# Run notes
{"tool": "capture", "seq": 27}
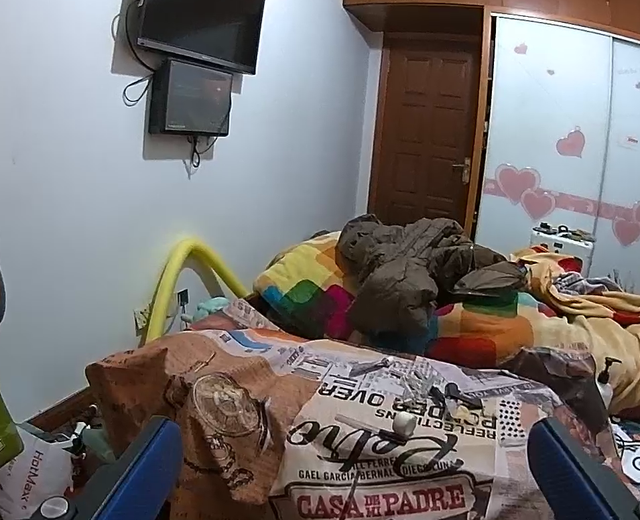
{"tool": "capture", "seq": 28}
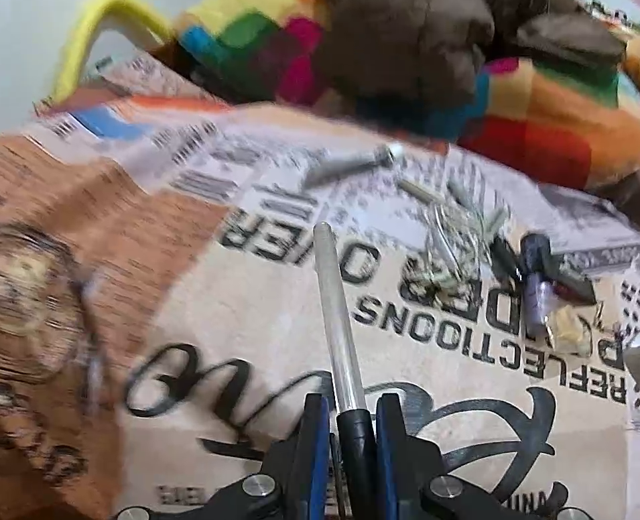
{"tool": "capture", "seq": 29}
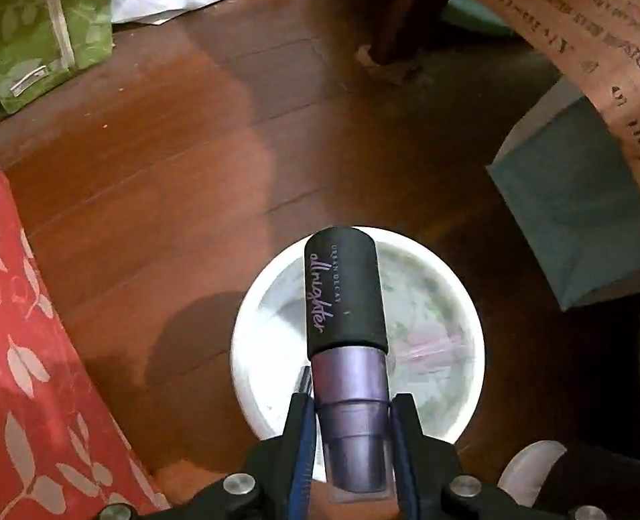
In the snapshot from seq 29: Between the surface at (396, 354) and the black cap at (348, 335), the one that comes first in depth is the black cap at (348, 335).
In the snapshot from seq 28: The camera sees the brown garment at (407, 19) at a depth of 36.6 cm.
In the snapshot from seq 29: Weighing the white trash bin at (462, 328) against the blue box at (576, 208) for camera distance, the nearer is the white trash bin.
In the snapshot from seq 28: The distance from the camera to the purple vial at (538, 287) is 26.5 cm.
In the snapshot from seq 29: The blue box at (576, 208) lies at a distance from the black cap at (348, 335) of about 46.8 cm.
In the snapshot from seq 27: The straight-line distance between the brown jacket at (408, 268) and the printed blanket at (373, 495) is 54.3 cm.
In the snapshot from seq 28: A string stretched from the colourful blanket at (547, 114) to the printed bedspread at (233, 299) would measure 44.0 cm.
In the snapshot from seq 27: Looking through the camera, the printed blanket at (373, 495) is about 53.8 cm away.
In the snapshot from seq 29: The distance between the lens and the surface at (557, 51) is 25.7 cm.
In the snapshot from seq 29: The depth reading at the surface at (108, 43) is 49.0 cm.
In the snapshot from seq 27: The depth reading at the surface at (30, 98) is 93.8 cm.
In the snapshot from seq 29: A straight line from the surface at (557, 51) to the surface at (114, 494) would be 50.0 cm long.
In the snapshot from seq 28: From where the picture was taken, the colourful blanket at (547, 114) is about 44.3 cm away.
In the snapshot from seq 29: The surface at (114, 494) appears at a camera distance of 26.1 cm.
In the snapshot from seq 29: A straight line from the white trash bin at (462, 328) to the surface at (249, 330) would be 16.2 cm long.
